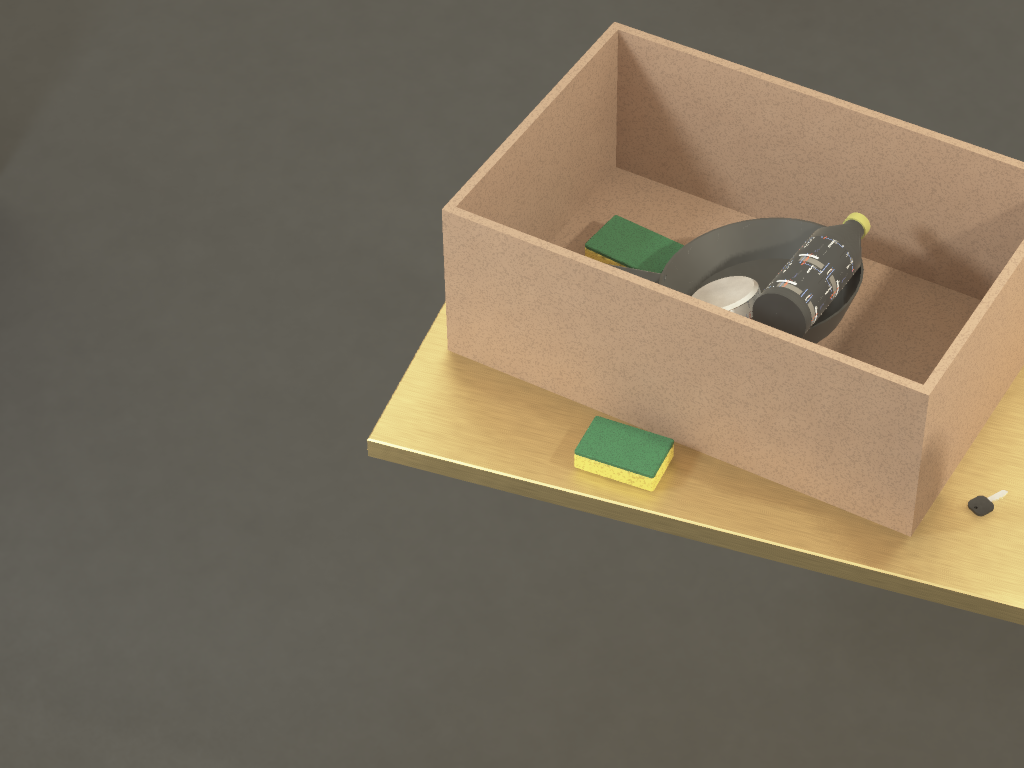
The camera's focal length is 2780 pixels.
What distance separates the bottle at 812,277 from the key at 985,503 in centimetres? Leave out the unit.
32
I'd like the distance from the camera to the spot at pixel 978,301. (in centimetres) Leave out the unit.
333
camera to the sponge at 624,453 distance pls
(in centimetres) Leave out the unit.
313
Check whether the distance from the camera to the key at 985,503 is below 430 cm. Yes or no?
yes
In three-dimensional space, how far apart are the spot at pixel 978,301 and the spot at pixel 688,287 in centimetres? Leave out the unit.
35
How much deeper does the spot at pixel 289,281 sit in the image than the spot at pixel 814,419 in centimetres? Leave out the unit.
129
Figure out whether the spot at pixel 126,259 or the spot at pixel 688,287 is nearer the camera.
spot at pixel 688,287
